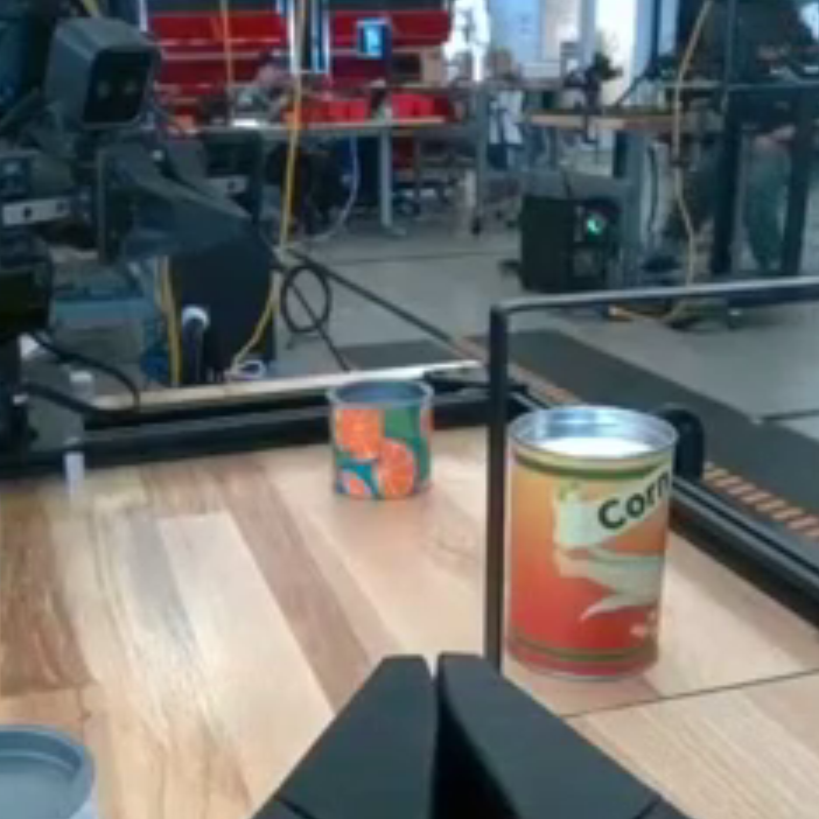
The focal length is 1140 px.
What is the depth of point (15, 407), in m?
0.724
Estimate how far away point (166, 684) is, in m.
0.477
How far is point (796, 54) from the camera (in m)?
4.214
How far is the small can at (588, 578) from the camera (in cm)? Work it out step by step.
Actual size ≈ 11.3 cm
Endpoints: (586, 677), (592, 408)
Apparent size = √((592 − 586)² + (677 − 408)²) = 269 px
Depth = focal length × actual size ÷ apparent size = 1140 × 11.3 ÷ 269 = 47.9 cm
